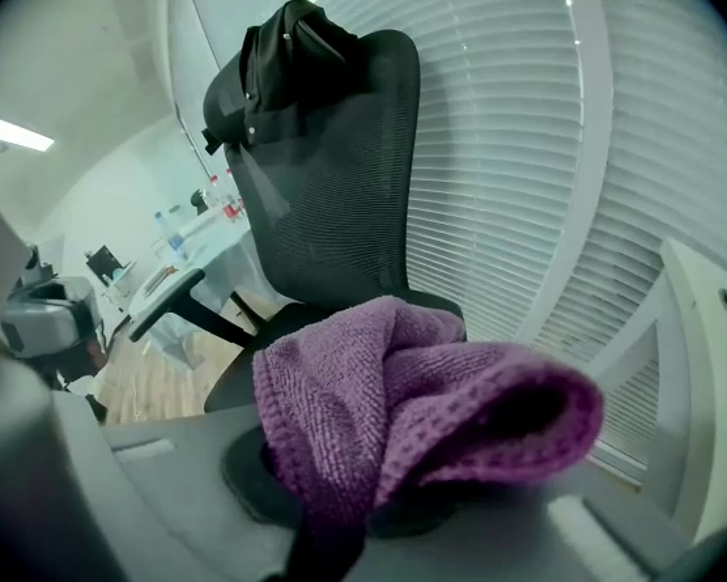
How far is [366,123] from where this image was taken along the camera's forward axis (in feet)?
0.840

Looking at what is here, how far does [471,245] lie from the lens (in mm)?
371

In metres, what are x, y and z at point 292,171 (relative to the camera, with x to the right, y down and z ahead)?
(-0.146, -0.246, 0.358)

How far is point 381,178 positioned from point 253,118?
252mm

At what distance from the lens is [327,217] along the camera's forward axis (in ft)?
1.235

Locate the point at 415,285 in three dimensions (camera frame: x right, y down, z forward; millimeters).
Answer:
(155, -16, 584)

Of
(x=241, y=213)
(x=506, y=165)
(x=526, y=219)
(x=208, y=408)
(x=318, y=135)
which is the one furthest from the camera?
(x=241, y=213)

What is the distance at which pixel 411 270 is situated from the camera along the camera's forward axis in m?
0.555

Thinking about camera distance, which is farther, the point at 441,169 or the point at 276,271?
the point at 276,271

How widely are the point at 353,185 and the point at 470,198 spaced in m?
0.209

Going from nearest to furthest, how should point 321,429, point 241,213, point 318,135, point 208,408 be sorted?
point 321,429, point 318,135, point 208,408, point 241,213

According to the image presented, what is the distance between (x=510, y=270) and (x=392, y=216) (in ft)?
0.828

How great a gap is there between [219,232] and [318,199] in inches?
27.93

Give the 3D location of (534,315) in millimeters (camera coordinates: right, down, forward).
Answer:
(361, 53, 345)

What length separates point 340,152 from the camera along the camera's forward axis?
0.974ft

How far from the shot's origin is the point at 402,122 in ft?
0.760

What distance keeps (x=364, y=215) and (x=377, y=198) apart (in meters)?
0.040

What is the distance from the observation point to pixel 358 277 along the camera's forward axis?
0.419m

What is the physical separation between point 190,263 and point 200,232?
10.31 inches

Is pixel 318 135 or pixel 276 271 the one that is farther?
pixel 276 271

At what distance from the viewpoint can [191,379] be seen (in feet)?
3.619

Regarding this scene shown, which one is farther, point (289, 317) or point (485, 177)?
point (289, 317)

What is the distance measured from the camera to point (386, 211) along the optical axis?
0.311 meters
